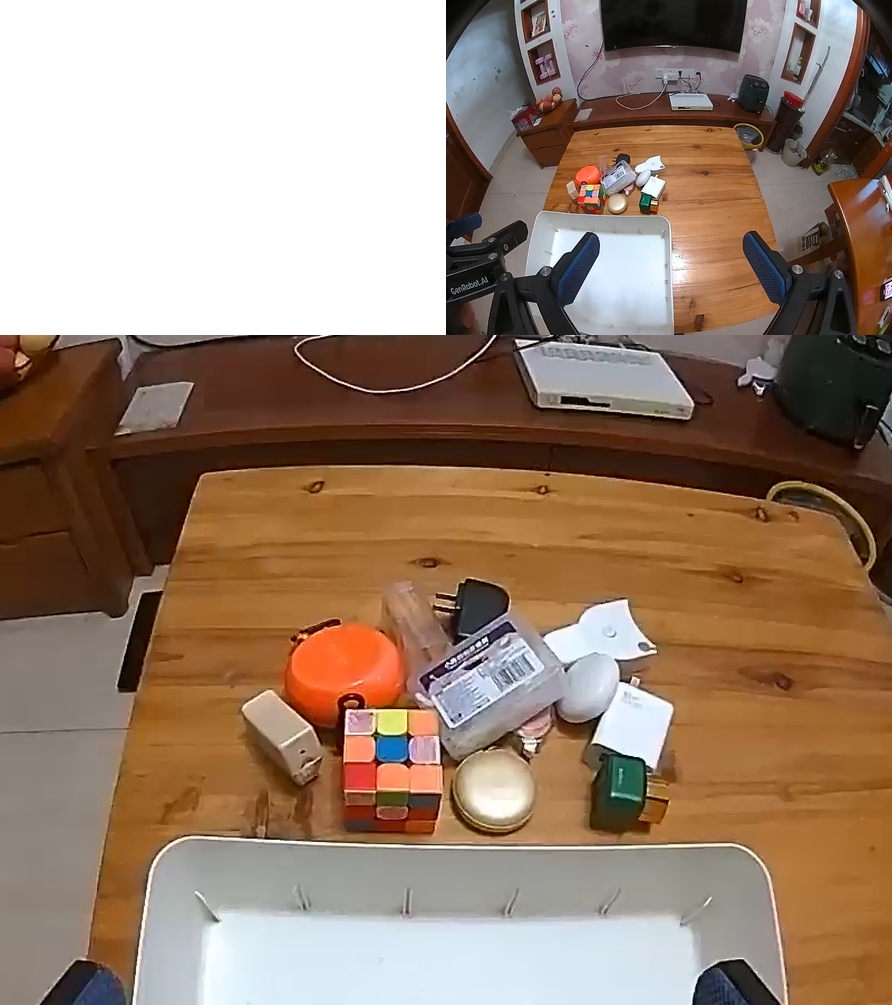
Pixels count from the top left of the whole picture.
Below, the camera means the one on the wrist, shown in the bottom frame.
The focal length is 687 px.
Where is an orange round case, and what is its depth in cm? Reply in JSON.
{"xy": [345, 671], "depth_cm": 41.9}
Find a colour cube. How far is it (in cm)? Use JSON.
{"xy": [391, 772], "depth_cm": 37.6}
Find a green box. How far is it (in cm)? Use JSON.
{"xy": [624, 792], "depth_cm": 39.2}
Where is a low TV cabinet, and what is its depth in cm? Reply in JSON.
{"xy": [401, 407], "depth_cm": 111.7}
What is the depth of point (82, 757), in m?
1.19
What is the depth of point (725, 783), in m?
0.44
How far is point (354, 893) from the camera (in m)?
0.37
